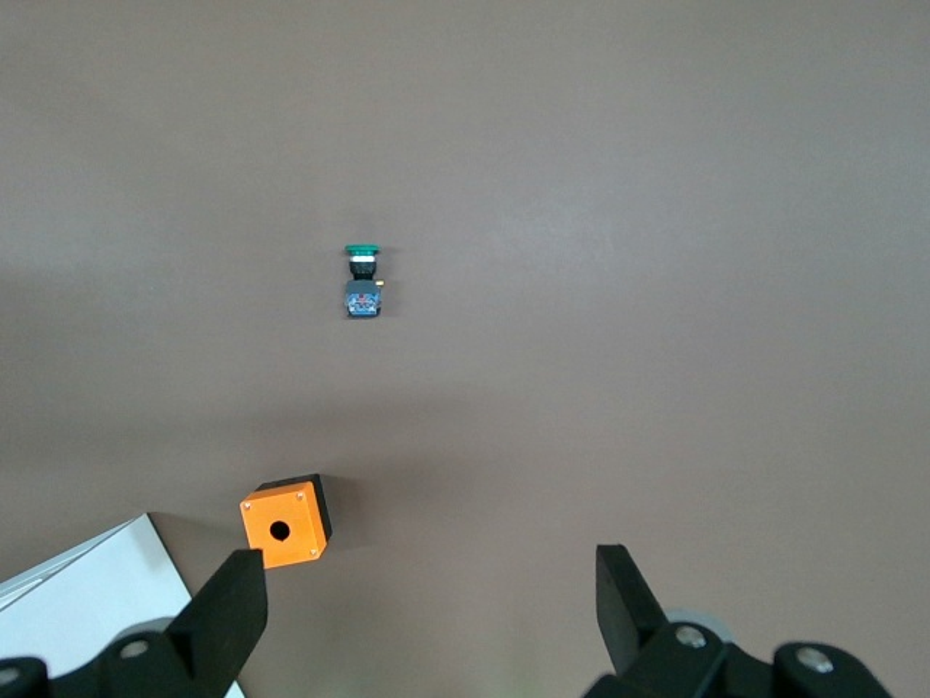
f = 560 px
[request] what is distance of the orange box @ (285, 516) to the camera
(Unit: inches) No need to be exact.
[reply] approx. 24 in
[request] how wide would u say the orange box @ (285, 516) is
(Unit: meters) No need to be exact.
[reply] approx. 0.09 m
